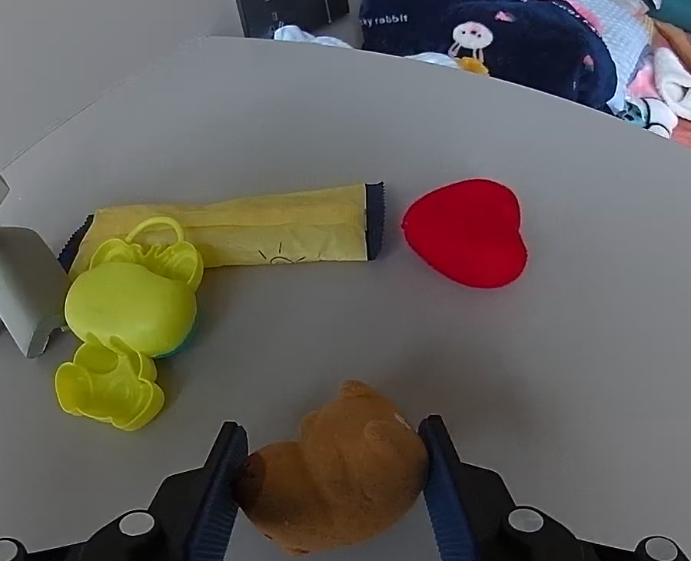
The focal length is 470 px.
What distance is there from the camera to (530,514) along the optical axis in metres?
0.075

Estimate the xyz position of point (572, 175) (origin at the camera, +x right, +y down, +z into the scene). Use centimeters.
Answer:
(11.3, -5.4, 21.3)

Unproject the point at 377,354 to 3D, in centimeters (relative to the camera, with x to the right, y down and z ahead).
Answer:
(1.1, 2.5, 15.9)

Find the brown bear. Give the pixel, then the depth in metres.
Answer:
[336, 486], 0.094 metres

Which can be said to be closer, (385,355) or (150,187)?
(385,355)

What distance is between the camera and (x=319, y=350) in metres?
0.162

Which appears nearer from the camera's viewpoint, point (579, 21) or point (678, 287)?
point (678, 287)

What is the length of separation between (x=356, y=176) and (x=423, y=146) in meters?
0.042

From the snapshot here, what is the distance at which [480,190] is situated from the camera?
0.572 ft

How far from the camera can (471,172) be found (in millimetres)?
219

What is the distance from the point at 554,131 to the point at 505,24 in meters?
0.258

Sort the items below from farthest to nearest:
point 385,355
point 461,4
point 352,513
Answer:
1. point 461,4
2. point 385,355
3. point 352,513

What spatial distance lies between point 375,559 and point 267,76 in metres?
0.316

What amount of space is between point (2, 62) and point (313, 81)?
248 millimetres

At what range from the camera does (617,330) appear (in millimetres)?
154

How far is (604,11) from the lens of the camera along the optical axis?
0.718m

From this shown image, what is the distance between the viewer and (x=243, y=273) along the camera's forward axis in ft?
0.622

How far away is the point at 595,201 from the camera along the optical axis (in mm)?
199

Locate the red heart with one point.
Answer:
(466,243)
